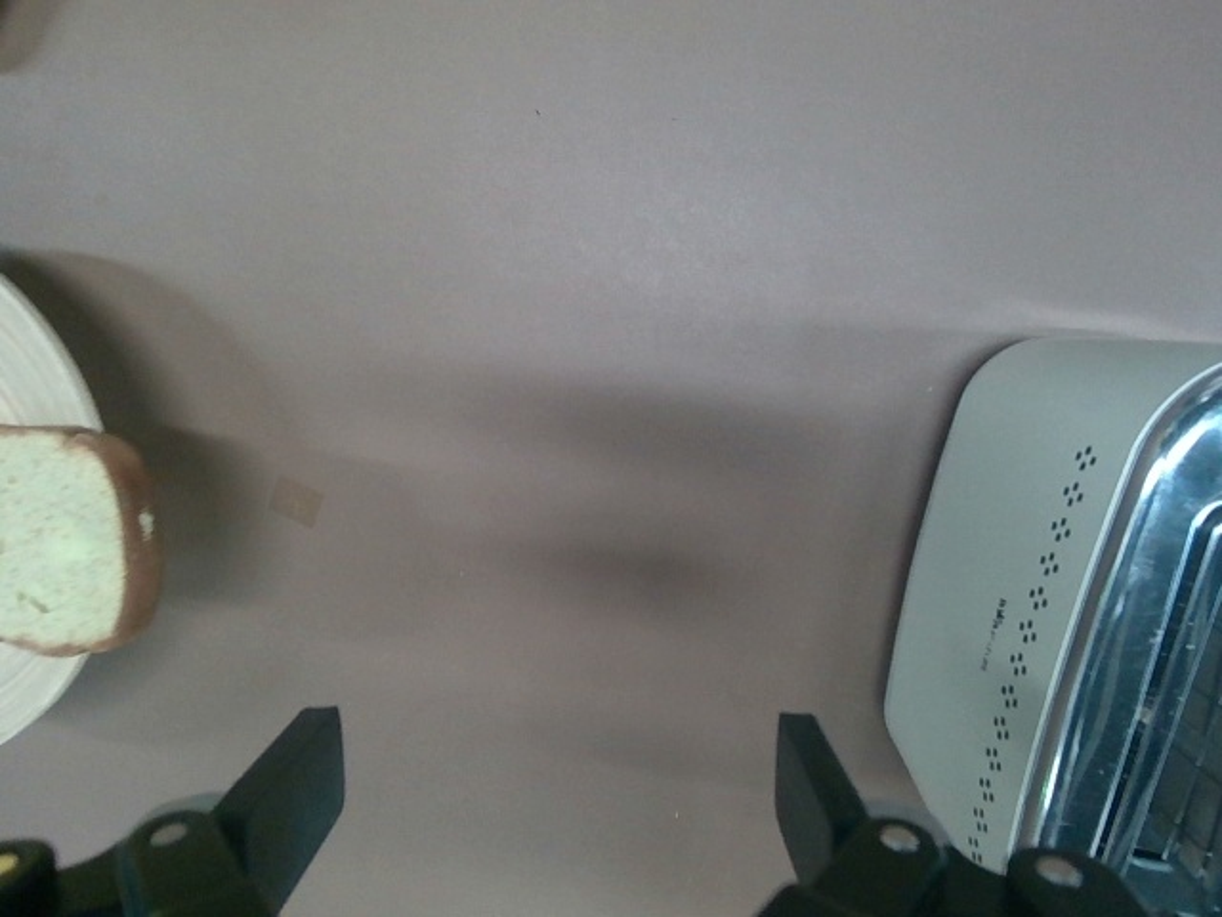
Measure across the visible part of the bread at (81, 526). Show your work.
Physical size ~ 12.5 cm
Opposite edges: (81, 430), (81, 652)
Size in pixels = 652 - 430 = 222 px
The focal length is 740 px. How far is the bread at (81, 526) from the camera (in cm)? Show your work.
Distance = focal length * physical size / size in pixels = 740 * 12.5 / 222 = 41.7 cm
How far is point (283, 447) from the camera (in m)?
0.43
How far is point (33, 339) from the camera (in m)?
0.42
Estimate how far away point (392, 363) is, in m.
0.42
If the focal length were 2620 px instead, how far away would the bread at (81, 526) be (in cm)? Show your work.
Distance = focal length * physical size / size in pixels = 2620 * 12.5 / 222 = 147.5 cm
